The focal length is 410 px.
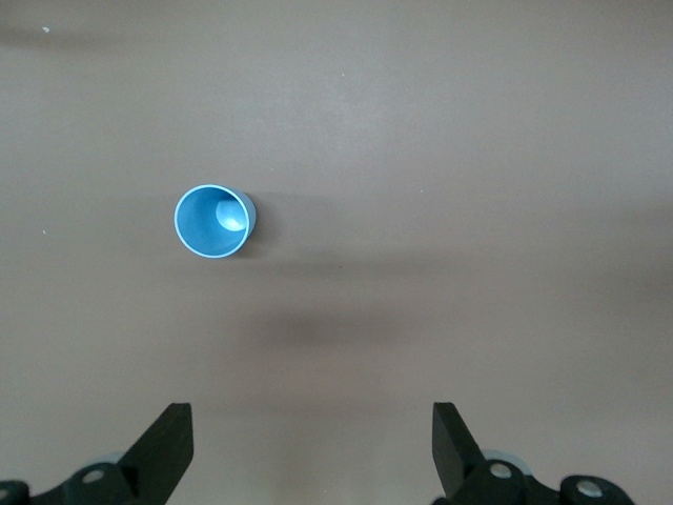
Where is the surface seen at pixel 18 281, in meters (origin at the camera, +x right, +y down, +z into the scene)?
(-0.430, 0.033, 0.540)

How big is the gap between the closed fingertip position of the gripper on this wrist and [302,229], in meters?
0.38

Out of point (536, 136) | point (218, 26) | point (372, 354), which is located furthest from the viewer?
point (372, 354)

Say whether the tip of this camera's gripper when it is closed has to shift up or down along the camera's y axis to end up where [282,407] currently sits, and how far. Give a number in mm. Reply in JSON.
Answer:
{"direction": "down", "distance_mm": 156}

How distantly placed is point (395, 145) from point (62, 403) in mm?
590

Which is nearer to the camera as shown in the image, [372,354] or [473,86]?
[473,86]

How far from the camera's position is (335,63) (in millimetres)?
488

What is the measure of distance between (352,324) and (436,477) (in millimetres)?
282

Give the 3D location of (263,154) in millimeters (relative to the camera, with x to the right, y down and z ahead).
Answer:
(-96, -129, 510)

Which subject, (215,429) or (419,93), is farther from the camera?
(215,429)

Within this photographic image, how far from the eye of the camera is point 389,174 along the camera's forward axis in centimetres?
51.9

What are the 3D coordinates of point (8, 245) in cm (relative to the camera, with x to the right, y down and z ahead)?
(-43.3, -1.5, 52.9)

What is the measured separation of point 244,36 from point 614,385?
2.272 ft

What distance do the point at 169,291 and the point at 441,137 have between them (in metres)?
0.41

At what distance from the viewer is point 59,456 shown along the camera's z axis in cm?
60.0

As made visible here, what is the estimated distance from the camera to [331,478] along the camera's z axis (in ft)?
2.02

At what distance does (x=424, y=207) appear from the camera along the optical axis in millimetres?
529

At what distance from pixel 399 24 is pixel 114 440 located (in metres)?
0.69

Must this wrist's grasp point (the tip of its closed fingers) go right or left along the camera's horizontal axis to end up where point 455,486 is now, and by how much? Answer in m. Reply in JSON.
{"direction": "right", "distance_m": 0.044}

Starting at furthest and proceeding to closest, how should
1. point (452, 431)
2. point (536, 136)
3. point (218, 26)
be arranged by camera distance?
point (536, 136)
point (218, 26)
point (452, 431)

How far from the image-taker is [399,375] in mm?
580

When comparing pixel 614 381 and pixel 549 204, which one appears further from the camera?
pixel 614 381

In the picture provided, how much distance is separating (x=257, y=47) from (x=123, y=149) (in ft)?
0.68

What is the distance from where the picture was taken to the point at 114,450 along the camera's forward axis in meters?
0.60

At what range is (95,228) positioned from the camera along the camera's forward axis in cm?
52.7

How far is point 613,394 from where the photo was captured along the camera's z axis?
594 millimetres

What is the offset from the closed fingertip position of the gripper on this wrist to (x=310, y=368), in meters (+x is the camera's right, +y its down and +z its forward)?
(-0.031, 0.096, 0.412)
